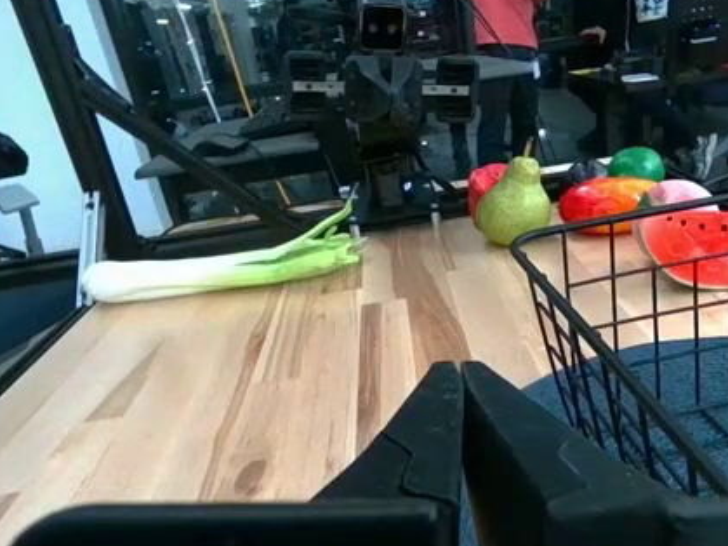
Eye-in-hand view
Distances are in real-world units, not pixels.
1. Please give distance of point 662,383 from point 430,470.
349 millimeters
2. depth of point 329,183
1126 millimeters
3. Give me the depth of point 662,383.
352 millimeters
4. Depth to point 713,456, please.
288 millimeters
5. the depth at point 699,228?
434 millimeters
